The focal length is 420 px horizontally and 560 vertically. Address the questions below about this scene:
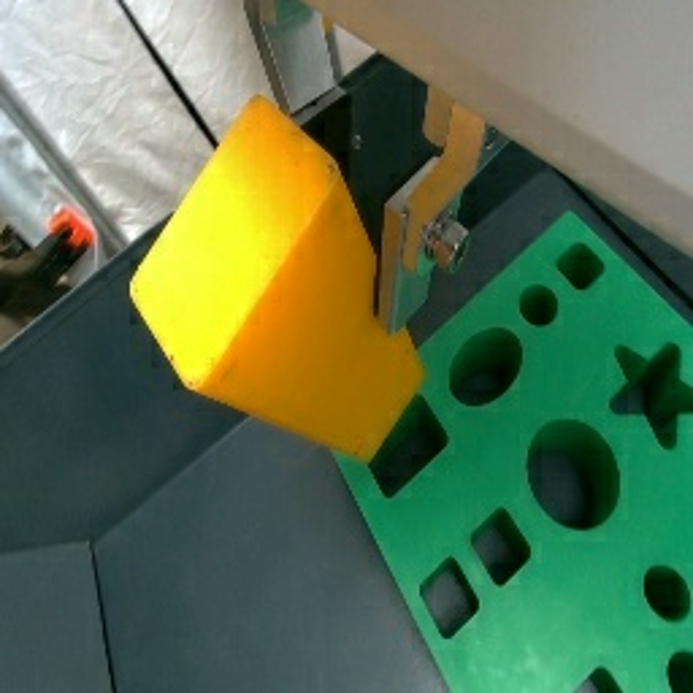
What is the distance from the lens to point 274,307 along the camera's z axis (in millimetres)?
116

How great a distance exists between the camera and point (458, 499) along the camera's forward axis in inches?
10.60

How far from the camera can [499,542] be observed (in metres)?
0.298

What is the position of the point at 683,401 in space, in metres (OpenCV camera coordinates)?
(0.225, 0.027, 0.273)

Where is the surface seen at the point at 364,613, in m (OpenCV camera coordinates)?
(0.018, 0.144, 0.304)

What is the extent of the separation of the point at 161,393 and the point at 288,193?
0.844 ft

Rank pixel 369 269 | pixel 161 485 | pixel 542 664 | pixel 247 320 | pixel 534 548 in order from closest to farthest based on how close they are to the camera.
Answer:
1. pixel 247 320
2. pixel 369 269
3. pixel 542 664
4. pixel 534 548
5. pixel 161 485

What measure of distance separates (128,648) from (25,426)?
0.151 metres

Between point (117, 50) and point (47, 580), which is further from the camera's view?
point (47, 580)

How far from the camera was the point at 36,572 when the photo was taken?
0.332m

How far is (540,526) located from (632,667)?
2.56 inches

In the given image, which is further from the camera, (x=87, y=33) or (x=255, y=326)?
(x=87, y=33)

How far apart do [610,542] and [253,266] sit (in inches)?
9.66

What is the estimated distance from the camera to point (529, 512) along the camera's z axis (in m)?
0.258

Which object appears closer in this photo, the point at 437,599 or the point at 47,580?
the point at 437,599

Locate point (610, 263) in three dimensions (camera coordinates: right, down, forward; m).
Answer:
(0.196, -0.045, 0.302)

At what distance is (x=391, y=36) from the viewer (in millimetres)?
75

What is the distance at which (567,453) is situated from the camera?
30.8cm

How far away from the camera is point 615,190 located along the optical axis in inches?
2.50

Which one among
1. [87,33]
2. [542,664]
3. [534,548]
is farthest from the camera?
[87,33]

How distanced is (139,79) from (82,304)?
129 mm

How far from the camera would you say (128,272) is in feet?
0.919

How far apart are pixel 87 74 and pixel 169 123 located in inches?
2.32
